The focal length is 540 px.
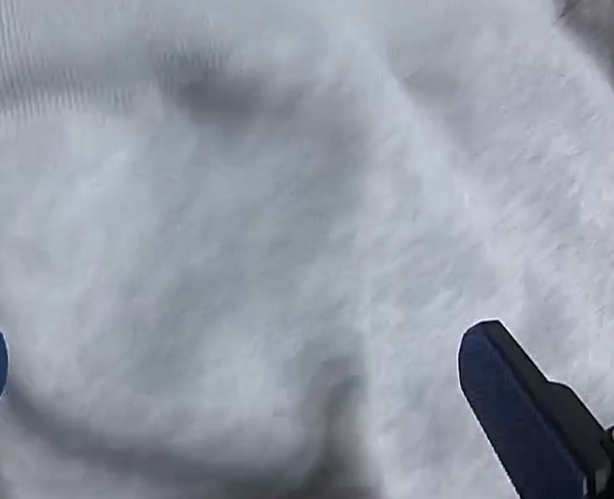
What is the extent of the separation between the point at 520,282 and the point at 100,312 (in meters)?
0.14

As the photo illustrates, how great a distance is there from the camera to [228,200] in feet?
0.51

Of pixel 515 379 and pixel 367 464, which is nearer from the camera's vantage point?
pixel 515 379

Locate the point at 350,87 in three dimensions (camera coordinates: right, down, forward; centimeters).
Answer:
(1.5, -5.1, 16.8)

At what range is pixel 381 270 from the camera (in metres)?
0.16

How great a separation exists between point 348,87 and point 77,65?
0.280 feet

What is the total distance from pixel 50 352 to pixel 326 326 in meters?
0.08

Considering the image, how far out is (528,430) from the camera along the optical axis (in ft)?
0.27

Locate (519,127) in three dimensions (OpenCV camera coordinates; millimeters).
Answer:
(90, -48, 211)

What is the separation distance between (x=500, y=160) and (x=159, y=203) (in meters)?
0.13

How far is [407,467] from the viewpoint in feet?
0.50

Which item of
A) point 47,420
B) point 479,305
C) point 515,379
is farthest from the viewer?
point 479,305

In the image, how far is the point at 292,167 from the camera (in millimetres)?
161

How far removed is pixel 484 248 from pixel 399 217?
3.7cm

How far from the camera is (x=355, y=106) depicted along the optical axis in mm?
168

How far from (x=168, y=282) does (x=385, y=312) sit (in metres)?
0.06

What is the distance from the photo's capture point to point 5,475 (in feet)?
0.40

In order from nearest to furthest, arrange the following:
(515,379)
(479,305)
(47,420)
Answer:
(515,379), (47,420), (479,305)

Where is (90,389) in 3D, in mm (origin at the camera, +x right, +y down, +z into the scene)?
(-55, 38, 131)

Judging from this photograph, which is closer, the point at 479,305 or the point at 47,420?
the point at 47,420

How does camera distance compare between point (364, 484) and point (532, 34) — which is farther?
point (532, 34)

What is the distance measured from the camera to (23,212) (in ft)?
0.45

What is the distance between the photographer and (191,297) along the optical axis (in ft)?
0.48
